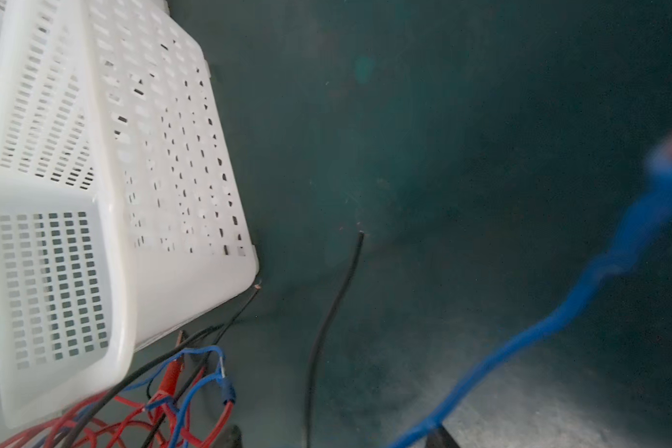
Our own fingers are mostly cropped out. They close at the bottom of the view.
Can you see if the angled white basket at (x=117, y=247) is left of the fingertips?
Yes
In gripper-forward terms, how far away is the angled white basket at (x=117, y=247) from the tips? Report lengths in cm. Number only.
6.3
